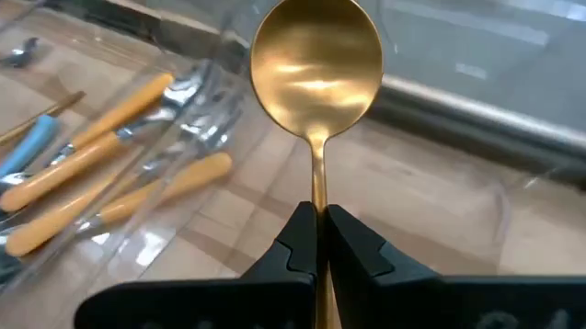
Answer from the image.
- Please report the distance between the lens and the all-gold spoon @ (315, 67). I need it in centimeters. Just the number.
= 11.5
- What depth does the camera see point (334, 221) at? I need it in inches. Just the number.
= 3.4
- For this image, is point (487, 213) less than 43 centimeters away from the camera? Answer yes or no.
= yes
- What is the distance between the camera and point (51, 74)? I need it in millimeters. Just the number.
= 302
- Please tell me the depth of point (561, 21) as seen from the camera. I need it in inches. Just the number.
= 9.3
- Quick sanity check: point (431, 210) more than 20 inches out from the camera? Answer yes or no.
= no
